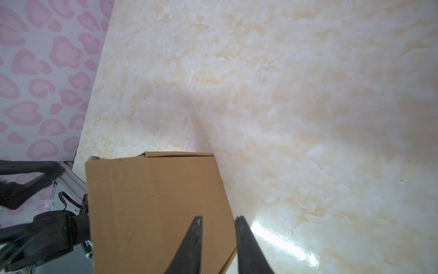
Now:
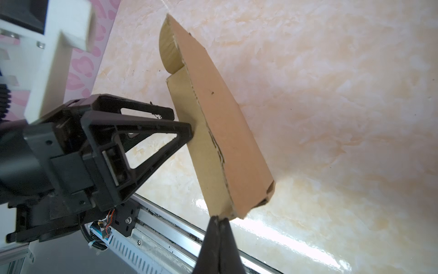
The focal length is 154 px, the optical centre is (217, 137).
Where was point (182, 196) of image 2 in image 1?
hidden
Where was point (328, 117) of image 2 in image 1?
[296, 181]
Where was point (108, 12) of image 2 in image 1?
[101, 23]
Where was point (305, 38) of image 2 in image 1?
[282, 88]
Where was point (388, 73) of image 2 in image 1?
[362, 144]
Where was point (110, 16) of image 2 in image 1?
[103, 27]
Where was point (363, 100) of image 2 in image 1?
[333, 170]
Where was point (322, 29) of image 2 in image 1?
[300, 80]
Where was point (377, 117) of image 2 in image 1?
[344, 191]
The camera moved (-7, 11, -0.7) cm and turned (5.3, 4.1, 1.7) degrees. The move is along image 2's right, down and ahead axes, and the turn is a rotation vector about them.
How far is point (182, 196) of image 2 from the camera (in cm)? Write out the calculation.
Same point in image 1: hidden, so can't triangulate
Estimated depth ≈ 31.6 cm
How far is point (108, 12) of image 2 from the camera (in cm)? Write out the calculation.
Same point in image 1: (101, 23)
Lens distortion: small, but non-square pixels can throw off triangulation
Estimated depth ≈ 56.9 cm
